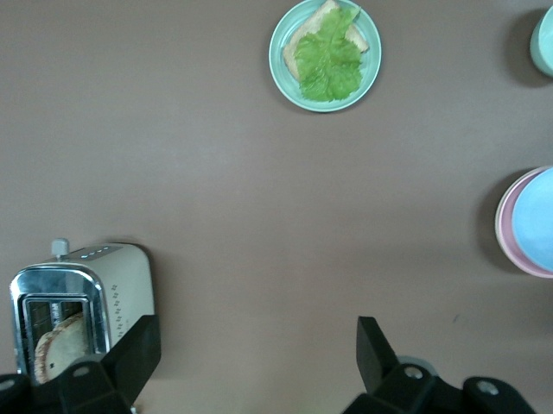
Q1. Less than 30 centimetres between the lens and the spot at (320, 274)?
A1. no

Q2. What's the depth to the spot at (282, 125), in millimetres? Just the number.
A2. 629

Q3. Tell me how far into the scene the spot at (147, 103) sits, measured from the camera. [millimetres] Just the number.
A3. 637

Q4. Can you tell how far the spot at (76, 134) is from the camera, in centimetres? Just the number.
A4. 65.0

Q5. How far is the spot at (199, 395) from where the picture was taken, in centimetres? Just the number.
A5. 69.6

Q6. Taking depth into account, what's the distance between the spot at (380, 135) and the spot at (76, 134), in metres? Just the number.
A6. 0.586

